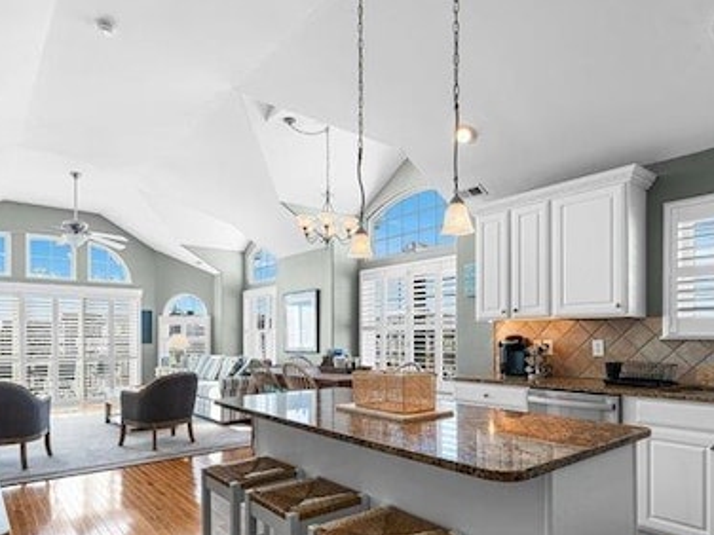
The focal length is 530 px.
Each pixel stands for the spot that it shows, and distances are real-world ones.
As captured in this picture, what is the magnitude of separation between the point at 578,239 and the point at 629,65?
3.74 ft

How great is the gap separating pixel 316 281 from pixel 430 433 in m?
5.75

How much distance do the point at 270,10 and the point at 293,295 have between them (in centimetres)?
515

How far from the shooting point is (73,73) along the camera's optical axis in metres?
4.14

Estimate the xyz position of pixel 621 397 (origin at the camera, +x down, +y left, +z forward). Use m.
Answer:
(0.80, -1.60, 3.19)

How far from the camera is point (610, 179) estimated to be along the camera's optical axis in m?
3.66

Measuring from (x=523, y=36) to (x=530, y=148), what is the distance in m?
1.00

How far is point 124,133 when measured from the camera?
5.49m

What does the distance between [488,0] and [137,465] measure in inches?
185

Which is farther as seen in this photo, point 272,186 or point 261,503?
point 272,186

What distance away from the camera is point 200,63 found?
158 inches

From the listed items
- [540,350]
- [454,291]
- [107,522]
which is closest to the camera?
[107,522]

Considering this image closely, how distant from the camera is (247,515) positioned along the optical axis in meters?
2.15

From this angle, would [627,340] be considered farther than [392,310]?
No

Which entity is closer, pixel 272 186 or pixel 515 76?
pixel 515 76

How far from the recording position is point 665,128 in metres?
3.51

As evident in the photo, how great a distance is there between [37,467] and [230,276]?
593 centimetres

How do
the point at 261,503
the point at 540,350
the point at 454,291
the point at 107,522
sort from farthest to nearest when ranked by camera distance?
the point at 454,291 > the point at 540,350 > the point at 107,522 > the point at 261,503

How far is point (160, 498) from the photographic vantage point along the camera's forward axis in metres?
3.95

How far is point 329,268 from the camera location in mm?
7252

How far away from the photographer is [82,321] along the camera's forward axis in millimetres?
9611

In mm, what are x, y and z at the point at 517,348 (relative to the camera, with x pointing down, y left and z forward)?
(670, -1294, 4280)

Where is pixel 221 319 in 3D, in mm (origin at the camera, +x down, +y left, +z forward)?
(1067, 2664, 10378)
